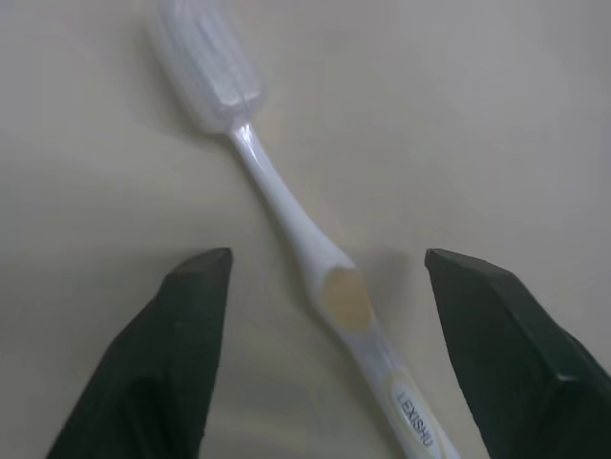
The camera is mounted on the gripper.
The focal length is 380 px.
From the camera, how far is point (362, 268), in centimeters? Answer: Around 11.2 cm
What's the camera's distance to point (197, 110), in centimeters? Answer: Around 9.5 cm
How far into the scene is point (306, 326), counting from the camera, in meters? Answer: Around 0.106 m
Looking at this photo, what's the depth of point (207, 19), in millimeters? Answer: Around 94 mm
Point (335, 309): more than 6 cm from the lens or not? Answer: Yes
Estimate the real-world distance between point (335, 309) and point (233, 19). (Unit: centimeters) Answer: Around 8.5 cm
